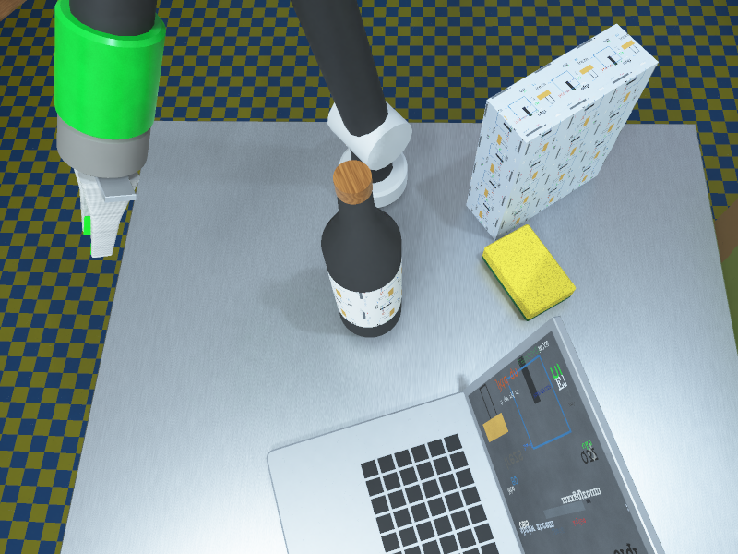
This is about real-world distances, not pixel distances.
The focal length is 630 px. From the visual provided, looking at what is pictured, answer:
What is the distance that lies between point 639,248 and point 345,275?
40.8 cm

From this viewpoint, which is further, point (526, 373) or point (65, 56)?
point (526, 373)

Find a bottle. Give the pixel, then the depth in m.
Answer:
(363,255), 0.554 m

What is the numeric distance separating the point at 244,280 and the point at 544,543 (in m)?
0.449

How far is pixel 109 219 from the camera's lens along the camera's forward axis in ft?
1.672

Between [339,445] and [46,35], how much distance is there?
1.809 m

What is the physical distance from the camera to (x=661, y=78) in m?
1.747

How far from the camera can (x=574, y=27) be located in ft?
6.008

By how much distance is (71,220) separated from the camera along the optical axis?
1665 millimetres

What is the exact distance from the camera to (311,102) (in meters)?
1.774

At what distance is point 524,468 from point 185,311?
43.4 cm

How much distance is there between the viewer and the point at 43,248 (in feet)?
5.368

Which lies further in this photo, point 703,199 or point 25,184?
point 25,184

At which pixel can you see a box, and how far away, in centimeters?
(554, 128), 60.2 centimeters

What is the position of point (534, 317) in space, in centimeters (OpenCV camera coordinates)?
(19.6, 4.8, 74.1)

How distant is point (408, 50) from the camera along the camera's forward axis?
182.8cm

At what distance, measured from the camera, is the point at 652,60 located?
2.028 feet

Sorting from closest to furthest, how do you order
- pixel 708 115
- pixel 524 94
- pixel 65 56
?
pixel 65 56 < pixel 524 94 < pixel 708 115

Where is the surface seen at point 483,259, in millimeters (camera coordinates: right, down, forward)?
(142, -21, 774)

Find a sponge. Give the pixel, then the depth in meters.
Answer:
[528,272], 0.737 meters
